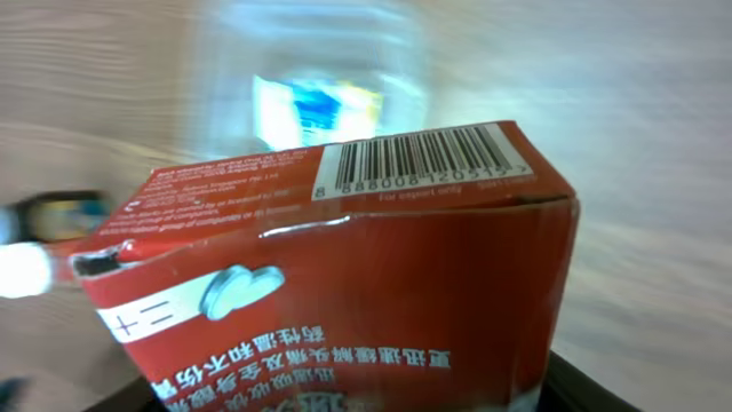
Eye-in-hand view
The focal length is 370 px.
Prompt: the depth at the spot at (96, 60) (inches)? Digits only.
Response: 15.0

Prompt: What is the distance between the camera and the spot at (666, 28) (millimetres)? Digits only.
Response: 243

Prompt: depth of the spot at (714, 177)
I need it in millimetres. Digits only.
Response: 242

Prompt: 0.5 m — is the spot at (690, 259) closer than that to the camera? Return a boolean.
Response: true

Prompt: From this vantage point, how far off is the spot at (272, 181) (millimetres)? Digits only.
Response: 63

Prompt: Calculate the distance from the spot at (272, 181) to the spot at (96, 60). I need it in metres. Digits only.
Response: 0.437

